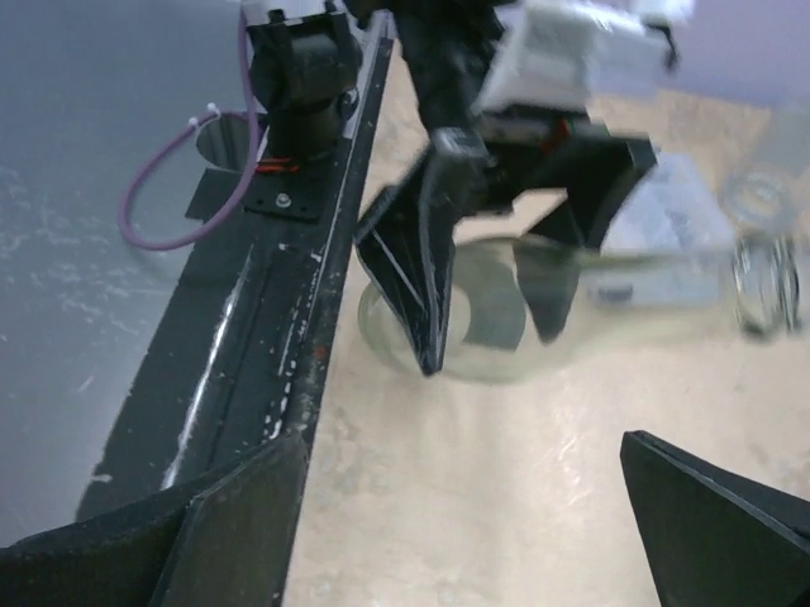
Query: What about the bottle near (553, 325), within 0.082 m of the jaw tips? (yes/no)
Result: No
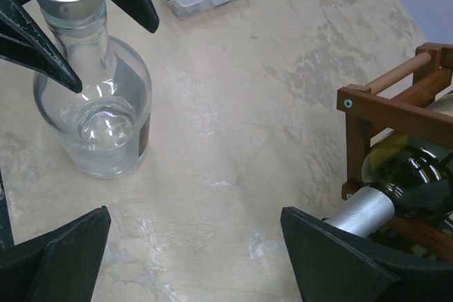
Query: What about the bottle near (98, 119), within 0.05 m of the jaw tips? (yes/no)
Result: No
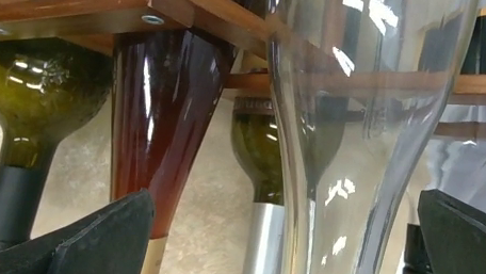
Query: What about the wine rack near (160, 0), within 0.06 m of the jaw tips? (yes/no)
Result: No
